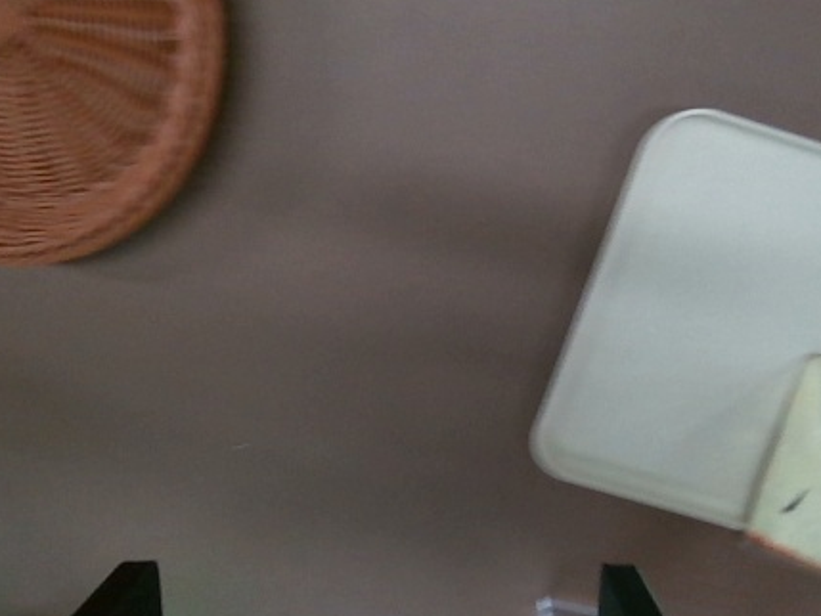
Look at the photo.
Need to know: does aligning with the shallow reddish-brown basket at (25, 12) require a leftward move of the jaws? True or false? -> True
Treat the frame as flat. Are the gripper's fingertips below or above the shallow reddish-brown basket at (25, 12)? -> Below
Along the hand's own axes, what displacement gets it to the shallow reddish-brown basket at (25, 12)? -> 23.6 centimeters left, then 19.6 centimeters up, then 31.8 centimeters forward
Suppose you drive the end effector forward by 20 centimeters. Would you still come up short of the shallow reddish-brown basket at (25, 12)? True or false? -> True
